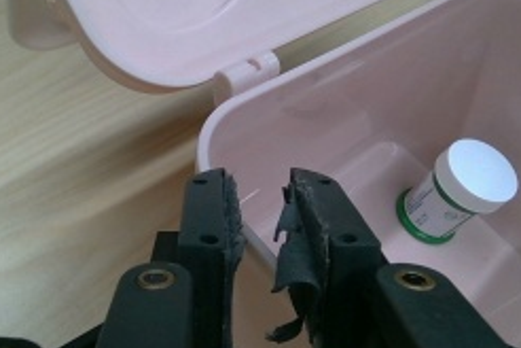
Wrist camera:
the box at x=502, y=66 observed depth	10 in
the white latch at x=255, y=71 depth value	5 in
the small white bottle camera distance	9 in
